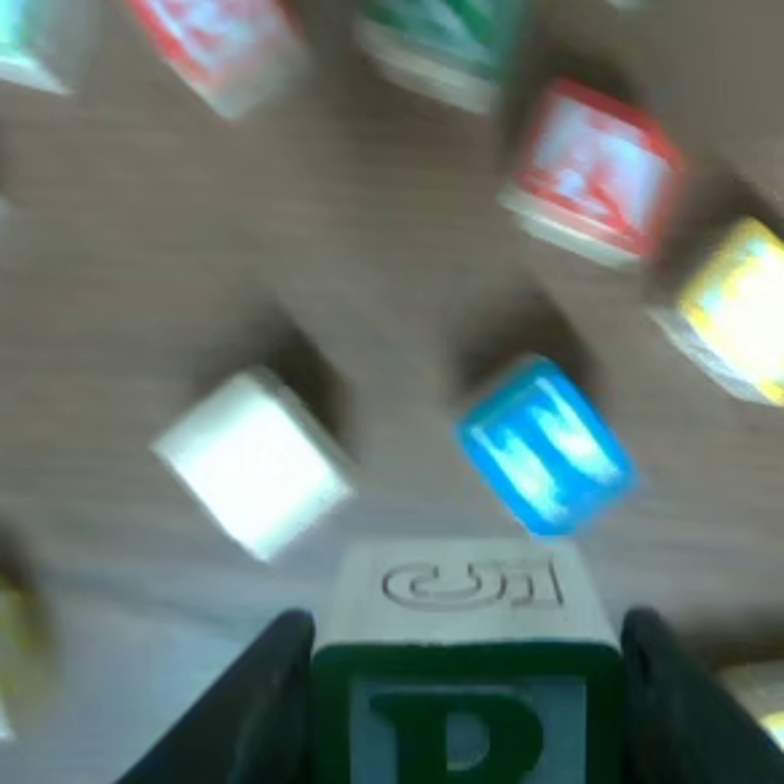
the blue-lettered cube seen at (544, 450) - width: 3.2 cm
